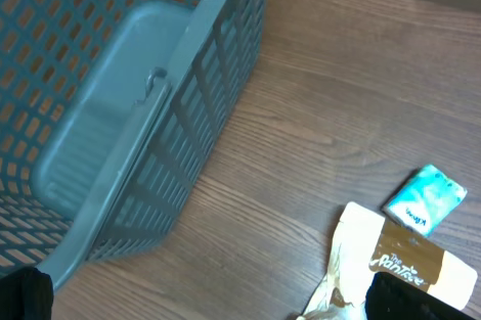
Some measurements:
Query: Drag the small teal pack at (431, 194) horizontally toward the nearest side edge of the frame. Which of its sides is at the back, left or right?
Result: left
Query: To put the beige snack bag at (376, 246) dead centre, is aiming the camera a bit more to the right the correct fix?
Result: yes
